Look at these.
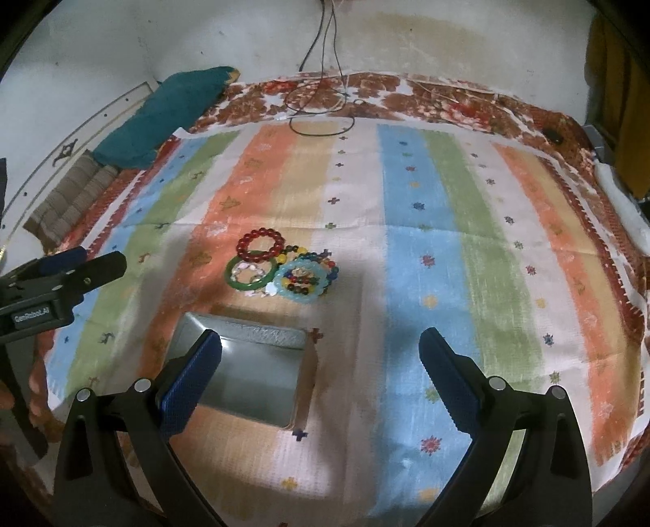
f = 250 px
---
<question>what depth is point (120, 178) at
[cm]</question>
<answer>58.5</answer>
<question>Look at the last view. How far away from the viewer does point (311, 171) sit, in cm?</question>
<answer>46.5</answer>
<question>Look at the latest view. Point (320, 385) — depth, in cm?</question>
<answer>24.0</answer>
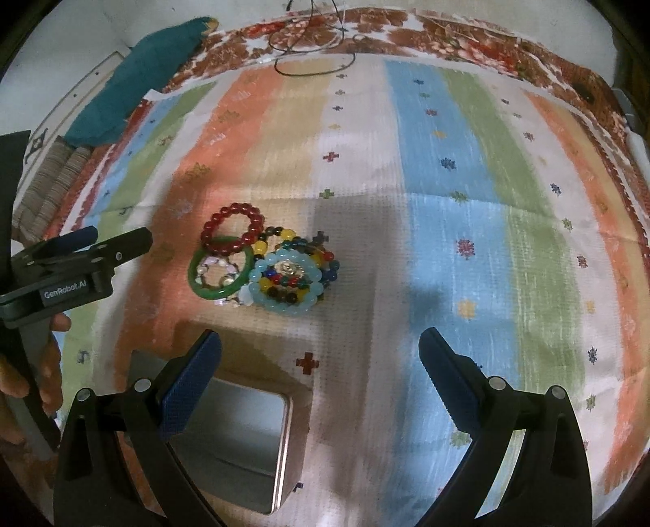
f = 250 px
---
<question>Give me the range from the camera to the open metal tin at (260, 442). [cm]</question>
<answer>12.0</answer>
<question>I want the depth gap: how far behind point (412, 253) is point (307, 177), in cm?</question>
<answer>5.4</answer>
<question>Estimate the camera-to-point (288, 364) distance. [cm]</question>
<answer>20.0</answer>
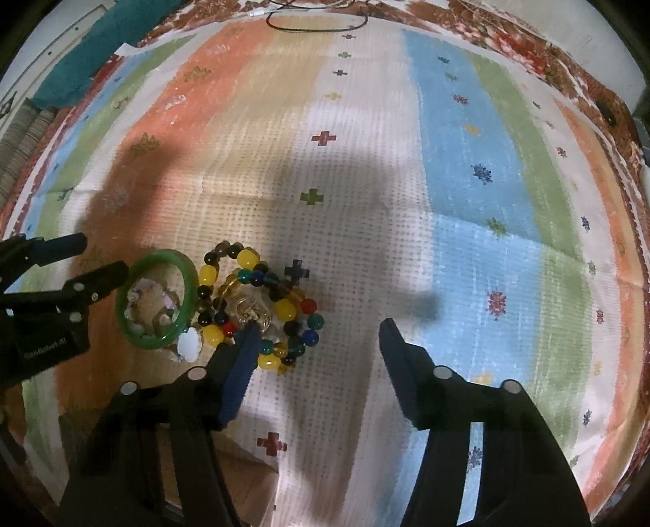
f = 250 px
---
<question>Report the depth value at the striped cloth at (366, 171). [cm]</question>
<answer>17.5</answer>
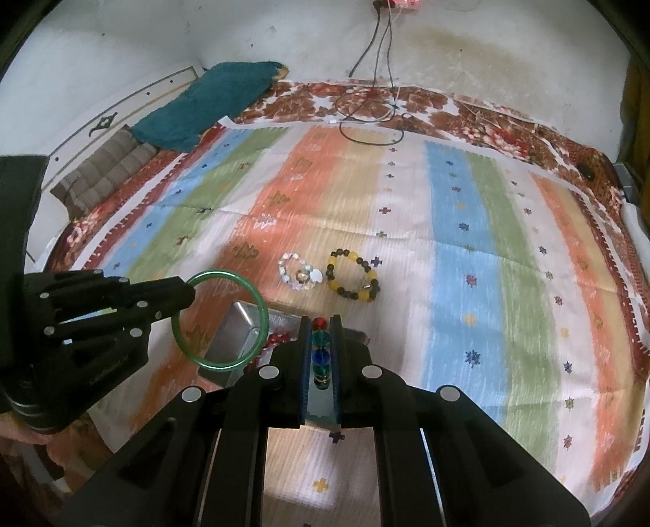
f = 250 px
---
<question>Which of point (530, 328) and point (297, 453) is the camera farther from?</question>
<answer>point (530, 328)</answer>
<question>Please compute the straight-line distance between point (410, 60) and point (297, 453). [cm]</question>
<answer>112.8</answer>
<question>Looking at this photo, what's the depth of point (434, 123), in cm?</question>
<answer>64.2</answer>
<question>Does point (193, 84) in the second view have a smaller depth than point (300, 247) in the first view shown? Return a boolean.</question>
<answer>false</answer>
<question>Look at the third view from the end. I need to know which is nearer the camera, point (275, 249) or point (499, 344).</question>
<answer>point (499, 344)</answer>
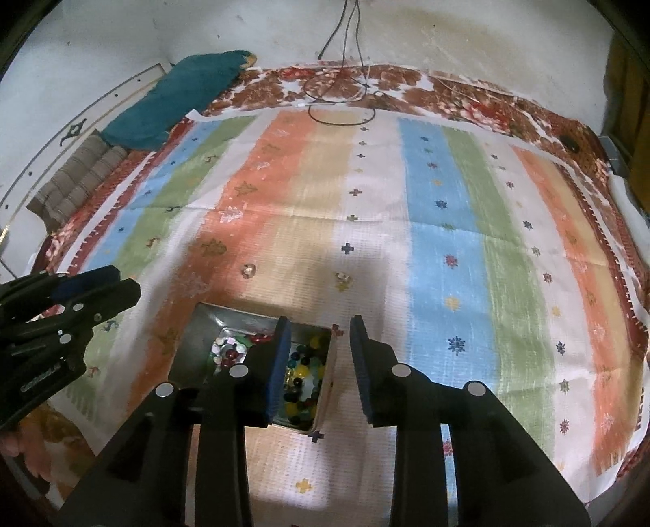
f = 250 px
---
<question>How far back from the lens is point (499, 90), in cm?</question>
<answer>59.6</answer>
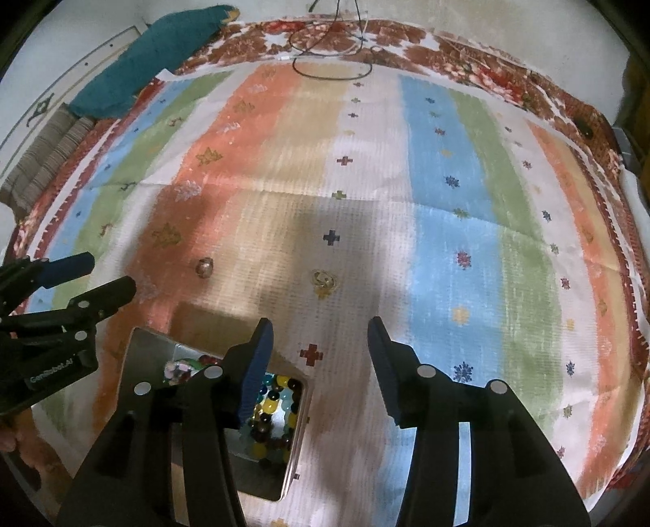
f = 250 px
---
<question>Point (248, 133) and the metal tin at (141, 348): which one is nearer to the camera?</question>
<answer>metal tin at (141, 348)</answer>
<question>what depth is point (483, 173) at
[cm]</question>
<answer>29.3</answer>
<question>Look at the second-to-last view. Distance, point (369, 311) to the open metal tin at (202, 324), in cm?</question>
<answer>18.2</answer>
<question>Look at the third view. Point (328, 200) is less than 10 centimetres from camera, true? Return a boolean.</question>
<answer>false</answer>
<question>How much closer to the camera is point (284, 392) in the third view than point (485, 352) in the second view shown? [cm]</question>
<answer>3.9</answer>
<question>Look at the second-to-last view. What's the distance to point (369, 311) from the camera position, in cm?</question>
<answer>27.7</answer>
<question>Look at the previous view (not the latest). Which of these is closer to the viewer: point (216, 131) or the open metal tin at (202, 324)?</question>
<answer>open metal tin at (202, 324)</answer>
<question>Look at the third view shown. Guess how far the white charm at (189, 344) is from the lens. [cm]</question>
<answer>14.1</answer>
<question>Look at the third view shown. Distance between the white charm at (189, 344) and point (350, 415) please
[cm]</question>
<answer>11.2</answer>
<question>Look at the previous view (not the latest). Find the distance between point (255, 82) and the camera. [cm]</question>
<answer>72.7</answer>
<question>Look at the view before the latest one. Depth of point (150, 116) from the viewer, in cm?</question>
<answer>56.5</answer>
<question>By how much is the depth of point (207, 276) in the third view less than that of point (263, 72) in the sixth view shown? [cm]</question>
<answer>25.9</answer>
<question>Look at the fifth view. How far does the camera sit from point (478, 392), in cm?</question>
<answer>6.3</answer>
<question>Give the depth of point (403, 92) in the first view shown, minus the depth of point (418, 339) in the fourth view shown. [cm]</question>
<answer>40.5</answer>
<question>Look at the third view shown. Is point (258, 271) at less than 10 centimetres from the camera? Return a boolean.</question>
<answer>false</answer>
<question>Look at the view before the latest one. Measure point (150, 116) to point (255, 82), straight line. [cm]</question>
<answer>40.7</answer>
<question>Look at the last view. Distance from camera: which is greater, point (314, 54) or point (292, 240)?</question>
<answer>point (314, 54)</answer>
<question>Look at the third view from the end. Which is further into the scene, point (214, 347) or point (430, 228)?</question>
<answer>point (430, 228)</answer>
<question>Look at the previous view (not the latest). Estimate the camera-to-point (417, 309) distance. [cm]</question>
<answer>27.3</answer>
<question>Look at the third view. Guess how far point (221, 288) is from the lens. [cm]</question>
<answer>15.3</answer>
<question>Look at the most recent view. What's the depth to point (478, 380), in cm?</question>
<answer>18.5</answer>
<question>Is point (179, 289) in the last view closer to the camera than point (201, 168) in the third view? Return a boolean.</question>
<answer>false</answer>
